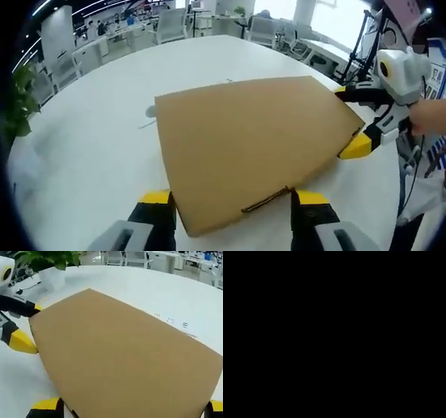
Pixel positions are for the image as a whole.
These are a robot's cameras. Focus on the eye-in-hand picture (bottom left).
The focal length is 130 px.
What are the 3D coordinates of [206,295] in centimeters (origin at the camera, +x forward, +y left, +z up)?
(46.6, -43.7, 19.6)

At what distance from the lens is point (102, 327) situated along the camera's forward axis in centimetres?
16.8

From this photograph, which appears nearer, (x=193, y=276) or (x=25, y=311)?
(x=25, y=311)

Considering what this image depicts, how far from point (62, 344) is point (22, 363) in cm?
19.1

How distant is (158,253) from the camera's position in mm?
2312

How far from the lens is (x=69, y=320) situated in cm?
19.2

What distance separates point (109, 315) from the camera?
7.33 inches

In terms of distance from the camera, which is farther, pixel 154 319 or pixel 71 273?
pixel 71 273

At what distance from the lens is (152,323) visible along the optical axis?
0.528ft

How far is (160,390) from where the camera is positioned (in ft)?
0.308

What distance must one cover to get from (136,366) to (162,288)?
1.619ft

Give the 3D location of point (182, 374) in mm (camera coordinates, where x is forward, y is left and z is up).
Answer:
(100, -63, -36)

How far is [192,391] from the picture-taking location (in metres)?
0.086

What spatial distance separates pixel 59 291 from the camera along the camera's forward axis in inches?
22.79

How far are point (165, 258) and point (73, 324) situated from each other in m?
3.006

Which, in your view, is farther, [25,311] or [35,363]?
[35,363]

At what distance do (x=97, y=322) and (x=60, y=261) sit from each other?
0.528 m
